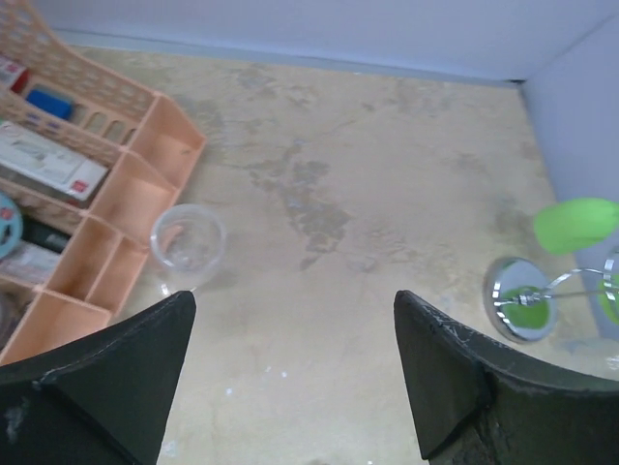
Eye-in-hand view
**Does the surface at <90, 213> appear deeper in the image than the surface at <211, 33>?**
Nope.

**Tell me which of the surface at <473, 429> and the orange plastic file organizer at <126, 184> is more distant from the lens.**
The orange plastic file organizer at <126, 184>.

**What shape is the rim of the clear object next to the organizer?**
Its rim is round.

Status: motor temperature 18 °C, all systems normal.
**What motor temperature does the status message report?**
18 °C

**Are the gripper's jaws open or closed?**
The gripper's jaws are open, with a wide gap between them.

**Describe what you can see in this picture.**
Two dark gripper jaws reach over a worn beige surface with a peach-colored organizer holding assorted items on the left, a clear round object beside it, and a metal stand with bright green items on the right.

